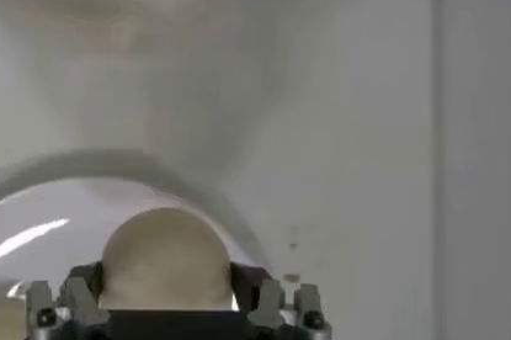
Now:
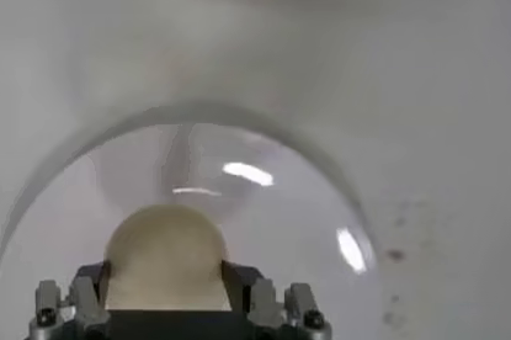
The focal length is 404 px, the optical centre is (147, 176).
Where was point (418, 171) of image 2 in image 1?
[301, 195]
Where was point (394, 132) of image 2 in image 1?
[275, 160]
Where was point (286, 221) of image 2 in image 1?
hidden
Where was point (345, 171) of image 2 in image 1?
[233, 204]
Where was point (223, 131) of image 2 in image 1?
[101, 182]
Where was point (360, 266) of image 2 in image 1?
hidden
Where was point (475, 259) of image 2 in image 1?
[364, 271]
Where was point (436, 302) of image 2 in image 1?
[333, 317]
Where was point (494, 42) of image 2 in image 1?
[356, 67]
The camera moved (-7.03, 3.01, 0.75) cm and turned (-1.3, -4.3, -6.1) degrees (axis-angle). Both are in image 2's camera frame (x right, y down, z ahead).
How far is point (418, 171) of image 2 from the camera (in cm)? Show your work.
In image 1: (301, 195)
Lens distortion: small
Corrected for the turn = (301, 195) rotated by (1.3, 4.3, 6.1) degrees = (334, 205)
Shift in x = 334 - 418 = -84 px
Pixels from centre = 334 - 147 = 187 px
Depth = (focal length * move right - pixels from centre * move ahead) / shift = (404 * (-7.03) - 187 * 0.75) / (-84) = (-2840.12 - 140.25) / (-84) = -2980.37 / (-84) = 35.5 cm
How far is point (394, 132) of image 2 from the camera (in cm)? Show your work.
In image 1: (275, 160)
Lens distortion: small
Corrected for the turn = (275, 160) rotated by (1.3, 4.3, 6.1) degrees = (311, 166)
Shift in x = 311 - 394 = -83 px
Pixels from centre = 311 - 147 = 164 px
Depth = (focal length * move right - pixels from centre * move ahead) / shift = (404 * (-7.03) - 164 * 0.75) / (-83) = (-2840.12 - 123) / (-83) = -2963.12 / (-83) = 35.7 cm
